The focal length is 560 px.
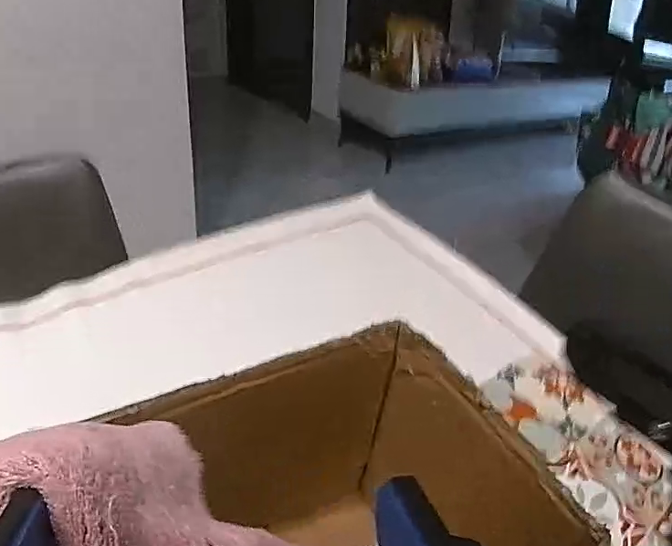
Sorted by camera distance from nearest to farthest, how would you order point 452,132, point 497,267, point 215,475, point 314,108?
point 215,475 < point 497,267 < point 452,132 < point 314,108

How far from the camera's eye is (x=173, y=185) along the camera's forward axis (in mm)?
1436

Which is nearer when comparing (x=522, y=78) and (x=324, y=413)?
(x=324, y=413)

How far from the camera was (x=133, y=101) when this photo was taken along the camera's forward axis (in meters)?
1.241

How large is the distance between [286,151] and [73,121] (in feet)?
4.754

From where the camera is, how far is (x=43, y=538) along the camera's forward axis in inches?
3.75

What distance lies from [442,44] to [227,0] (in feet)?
4.628

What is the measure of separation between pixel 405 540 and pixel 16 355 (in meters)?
0.423

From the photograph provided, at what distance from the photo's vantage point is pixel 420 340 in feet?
0.838

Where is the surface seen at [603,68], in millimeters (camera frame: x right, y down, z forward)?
(1788, -1343, 3211)

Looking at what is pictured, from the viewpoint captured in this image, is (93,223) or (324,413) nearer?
(324,413)

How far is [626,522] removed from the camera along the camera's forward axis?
0.351 m

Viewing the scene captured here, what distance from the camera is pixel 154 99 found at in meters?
1.273

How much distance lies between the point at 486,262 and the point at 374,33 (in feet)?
4.025

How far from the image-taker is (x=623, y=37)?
3.116 metres

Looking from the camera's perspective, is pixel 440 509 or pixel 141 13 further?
pixel 141 13

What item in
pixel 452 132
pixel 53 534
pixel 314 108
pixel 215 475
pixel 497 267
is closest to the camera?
pixel 53 534

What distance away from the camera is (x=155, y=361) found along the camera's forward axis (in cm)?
43.2

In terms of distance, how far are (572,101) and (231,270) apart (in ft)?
10.043

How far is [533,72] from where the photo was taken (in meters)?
2.863

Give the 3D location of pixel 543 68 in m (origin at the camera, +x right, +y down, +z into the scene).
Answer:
(1.274, -1.222, 3.041)

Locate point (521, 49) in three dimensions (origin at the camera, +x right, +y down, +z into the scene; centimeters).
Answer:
(112.9, -130.4, 299.2)

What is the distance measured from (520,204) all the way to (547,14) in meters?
1.492
